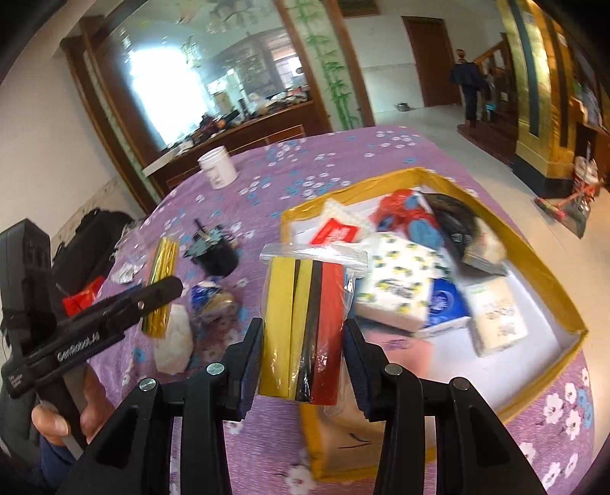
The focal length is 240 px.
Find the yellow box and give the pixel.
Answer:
(539,274)

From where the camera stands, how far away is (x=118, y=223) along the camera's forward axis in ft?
4.089

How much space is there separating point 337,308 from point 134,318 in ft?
0.433

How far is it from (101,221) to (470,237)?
180.4 cm

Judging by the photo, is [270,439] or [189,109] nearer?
[270,439]

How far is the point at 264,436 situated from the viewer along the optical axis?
0.517ft

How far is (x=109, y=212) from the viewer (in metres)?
1.207

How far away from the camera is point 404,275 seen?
165mm

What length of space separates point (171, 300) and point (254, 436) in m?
0.135

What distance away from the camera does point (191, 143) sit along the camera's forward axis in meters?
1.194

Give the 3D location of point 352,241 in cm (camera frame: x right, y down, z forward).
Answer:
(5.7, -2.4, 25.3)

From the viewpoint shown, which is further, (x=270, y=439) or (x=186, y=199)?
(x=186, y=199)

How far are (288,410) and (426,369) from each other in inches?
4.58

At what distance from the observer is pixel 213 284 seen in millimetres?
295

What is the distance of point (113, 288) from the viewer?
1.449 ft

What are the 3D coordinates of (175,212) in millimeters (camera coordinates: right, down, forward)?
(-382, -154, 632)

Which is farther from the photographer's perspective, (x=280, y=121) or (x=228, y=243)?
(x=280, y=121)

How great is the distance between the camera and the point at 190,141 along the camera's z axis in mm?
1189

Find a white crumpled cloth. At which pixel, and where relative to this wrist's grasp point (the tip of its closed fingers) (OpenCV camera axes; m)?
[175,339], offset (-0.147, 0.053, 0.106)
